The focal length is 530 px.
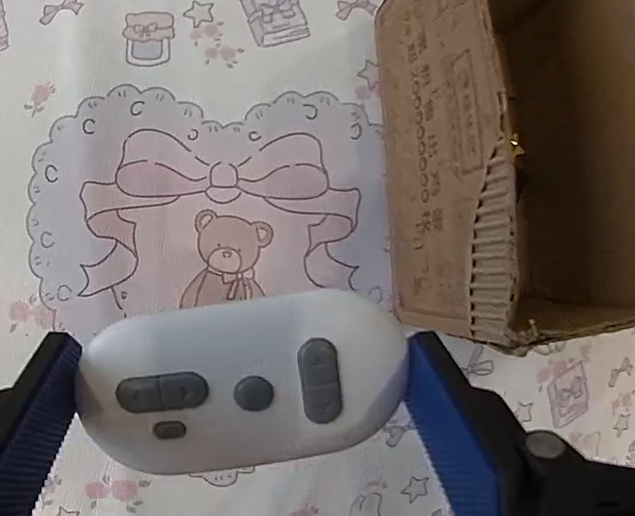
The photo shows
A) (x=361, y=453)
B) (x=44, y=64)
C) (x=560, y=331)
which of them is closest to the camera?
(x=560, y=331)

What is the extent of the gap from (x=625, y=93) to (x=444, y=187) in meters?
0.12

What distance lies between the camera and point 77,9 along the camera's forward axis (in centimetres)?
27.6

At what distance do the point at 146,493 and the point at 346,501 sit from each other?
123mm

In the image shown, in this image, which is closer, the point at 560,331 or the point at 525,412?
the point at 560,331

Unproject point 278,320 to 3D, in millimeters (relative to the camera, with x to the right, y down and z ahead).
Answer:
(-8, 13, 108)

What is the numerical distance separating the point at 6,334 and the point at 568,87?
361 mm

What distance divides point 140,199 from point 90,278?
0.177ft

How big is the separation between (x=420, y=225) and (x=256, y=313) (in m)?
0.18

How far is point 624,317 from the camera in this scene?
0.671 feet

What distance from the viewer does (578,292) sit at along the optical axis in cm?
28.7

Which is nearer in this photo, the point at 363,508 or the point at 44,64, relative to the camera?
the point at 44,64

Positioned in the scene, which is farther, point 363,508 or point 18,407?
point 363,508

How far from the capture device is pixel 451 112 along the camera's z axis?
231mm

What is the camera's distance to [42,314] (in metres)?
0.27

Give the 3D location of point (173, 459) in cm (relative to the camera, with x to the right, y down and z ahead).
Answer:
(-3.0, 4.5, 10.7)

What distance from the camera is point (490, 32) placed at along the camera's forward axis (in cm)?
19.0

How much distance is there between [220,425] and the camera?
10.5 centimetres

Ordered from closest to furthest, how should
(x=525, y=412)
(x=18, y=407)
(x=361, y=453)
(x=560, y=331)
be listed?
(x=18, y=407), (x=560, y=331), (x=361, y=453), (x=525, y=412)

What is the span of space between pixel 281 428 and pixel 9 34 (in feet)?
0.97

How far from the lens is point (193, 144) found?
0.29 meters

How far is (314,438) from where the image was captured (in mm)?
111

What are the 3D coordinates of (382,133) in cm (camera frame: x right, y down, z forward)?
(4.1, -7.5, 32.0)
